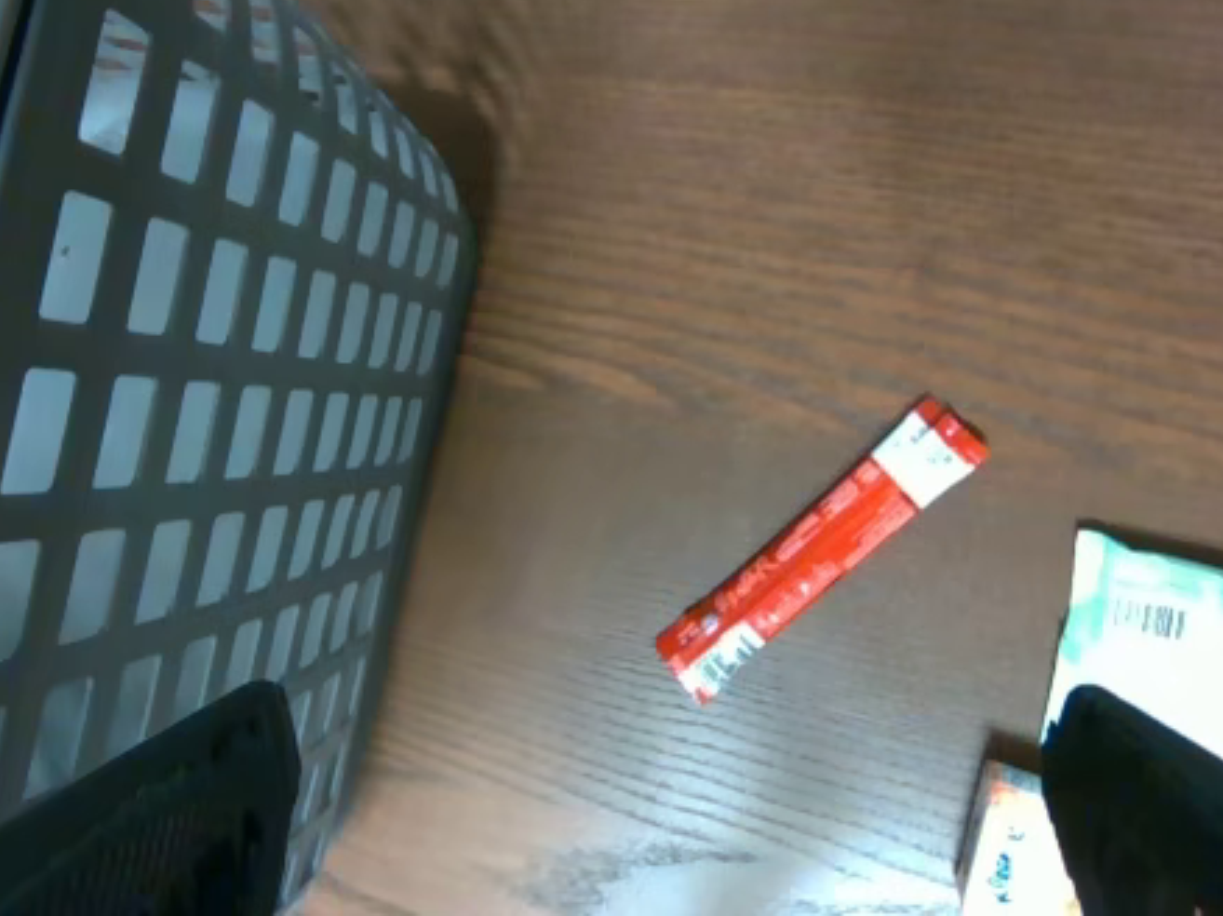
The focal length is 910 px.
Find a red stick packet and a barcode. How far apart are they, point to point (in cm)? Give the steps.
Red stick packet: pixel (925, 456), depth ~ 36.4 cm
Barcode: pixel (1143, 618), depth ~ 33.4 cm
Difference across the image ~ 9.4 cm
Depth difference = 36.4 - 33.4 = 3.0 cm
Distance = sqrt(difference across the image**2 + depth difference**2) = sqrt(9.4**2 + 3.0**2) = 9.9 cm
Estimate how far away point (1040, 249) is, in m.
0.36
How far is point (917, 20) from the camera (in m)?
0.38
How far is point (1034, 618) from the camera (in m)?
0.36
